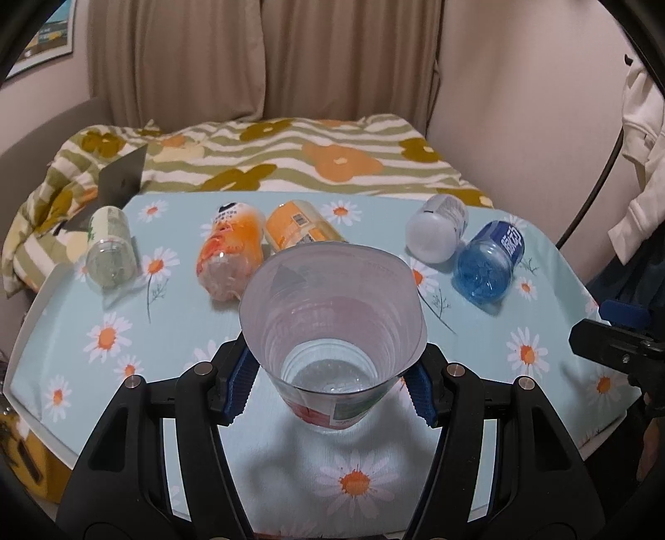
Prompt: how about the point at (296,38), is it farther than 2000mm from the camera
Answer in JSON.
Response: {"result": false}

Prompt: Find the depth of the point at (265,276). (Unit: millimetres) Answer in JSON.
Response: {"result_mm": 91}

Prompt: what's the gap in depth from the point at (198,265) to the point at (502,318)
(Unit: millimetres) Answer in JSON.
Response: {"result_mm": 32}

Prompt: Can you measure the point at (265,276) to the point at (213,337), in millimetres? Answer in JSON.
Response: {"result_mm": 142}

